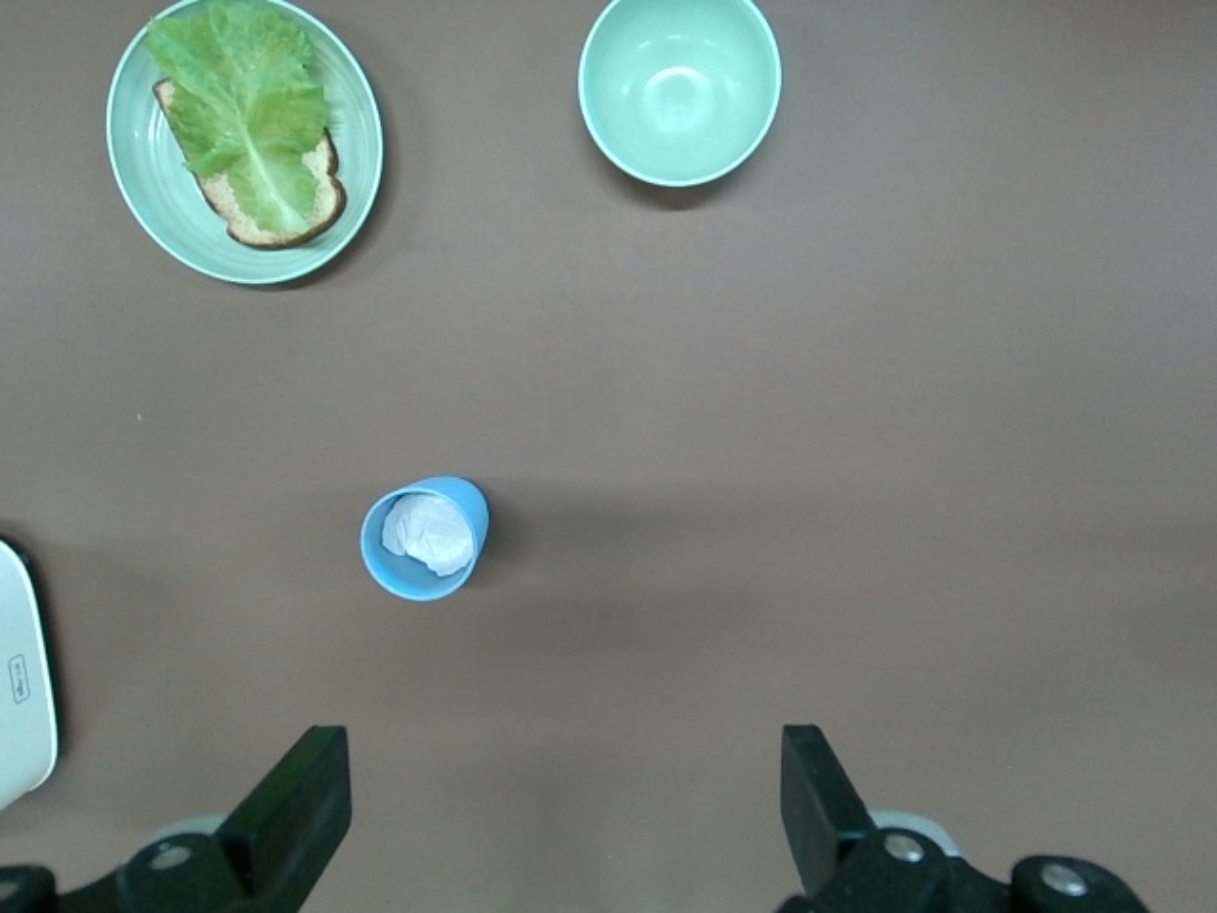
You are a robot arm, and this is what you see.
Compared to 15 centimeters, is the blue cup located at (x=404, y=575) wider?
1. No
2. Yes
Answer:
1
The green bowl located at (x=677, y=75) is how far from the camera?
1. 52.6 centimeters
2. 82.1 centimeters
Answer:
1
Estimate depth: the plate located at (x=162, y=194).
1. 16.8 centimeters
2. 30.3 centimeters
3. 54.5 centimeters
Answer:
3
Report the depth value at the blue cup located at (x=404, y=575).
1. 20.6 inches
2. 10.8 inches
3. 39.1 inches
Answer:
1
